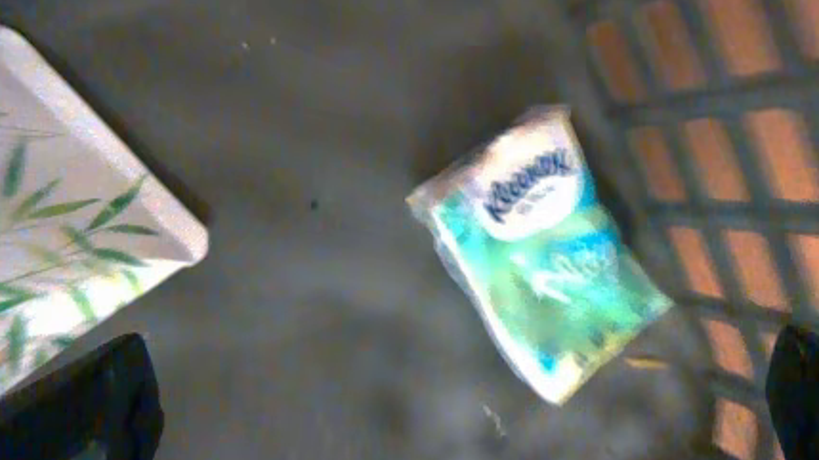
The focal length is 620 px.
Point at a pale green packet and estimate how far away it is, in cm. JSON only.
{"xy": [533, 252], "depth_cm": 17.6}
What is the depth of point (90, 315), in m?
0.147
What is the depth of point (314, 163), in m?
0.180
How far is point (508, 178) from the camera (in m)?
0.174
